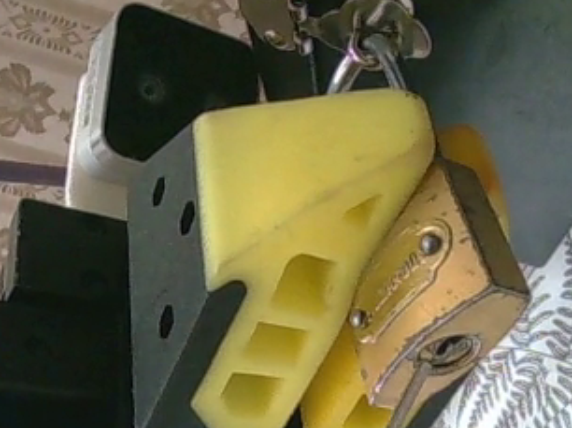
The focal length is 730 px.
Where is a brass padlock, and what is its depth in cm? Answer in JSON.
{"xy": [443, 288], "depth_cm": 9.9}
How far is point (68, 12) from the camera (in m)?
0.673
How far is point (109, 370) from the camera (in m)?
0.151
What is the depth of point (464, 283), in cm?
9.6
